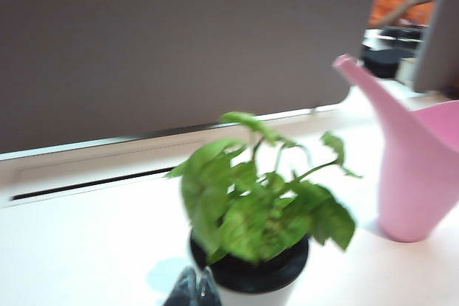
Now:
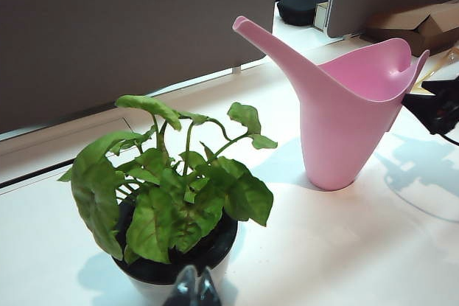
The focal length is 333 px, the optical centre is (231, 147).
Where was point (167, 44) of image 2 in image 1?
[253, 79]
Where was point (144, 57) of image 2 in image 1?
[231, 88]
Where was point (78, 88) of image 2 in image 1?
[170, 109]
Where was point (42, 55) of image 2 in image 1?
[147, 76]
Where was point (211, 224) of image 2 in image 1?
[293, 239]
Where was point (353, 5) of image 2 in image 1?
[441, 63]
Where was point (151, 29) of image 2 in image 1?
[242, 64]
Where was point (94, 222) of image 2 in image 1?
[199, 212]
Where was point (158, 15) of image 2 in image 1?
[250, 53]
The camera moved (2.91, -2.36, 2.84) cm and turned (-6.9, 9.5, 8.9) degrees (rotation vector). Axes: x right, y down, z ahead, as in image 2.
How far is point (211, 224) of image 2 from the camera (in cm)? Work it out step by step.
Same point in image 1: (293, 239)
Lens distortion: small
Corrected for the turn = (293, 239) rotated by (6.9, -9.5, -8.9) degrees = (246, 190)
Parallax in x = 246 − 211 = 35 px
Pixels from centre = 246 − 231 = 15 px
Depth = (focal length × move right − pixels from centre × move ahead) / parallax = (333 × 2.91 − 15 × 2.84) / 35 = (969.03 − 42.6) / 35 = 926.43 / 35 = 26.5 cm
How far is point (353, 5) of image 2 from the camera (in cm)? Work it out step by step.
Same point in image 1: (441, 63)
Lens distortion: small
Corrected for the turn = (441, 63) rotated by (6.9, -9.5, -8.9) degrees = (360, 1)
Parallax in x = 360 − 353 = 7 px, too small to triangulate
Depth ≈ 94.6 cm
